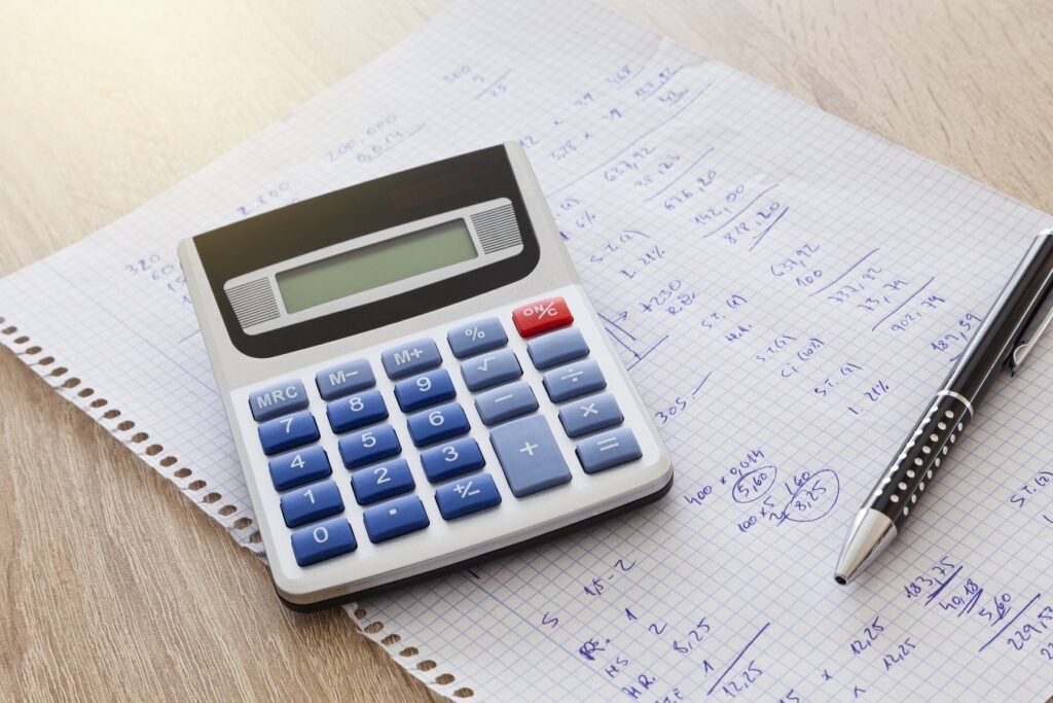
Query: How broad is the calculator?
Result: 5.2 inches
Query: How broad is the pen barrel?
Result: 0.5 inches
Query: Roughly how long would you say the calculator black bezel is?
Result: 3.7 inches
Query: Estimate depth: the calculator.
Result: 18.5 inches
